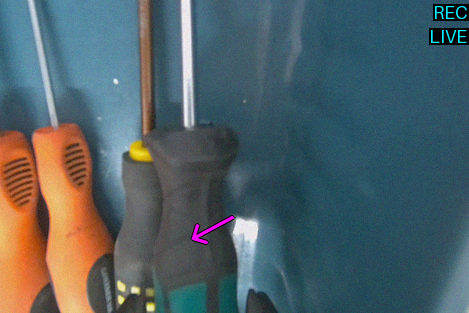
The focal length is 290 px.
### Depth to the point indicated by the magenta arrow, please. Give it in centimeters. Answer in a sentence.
The point indicated by the magenta arrow sits about 7.5 centimetres away.

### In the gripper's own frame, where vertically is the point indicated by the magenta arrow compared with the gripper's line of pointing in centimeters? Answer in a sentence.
Moving 3.1 centimetres up aligns it.

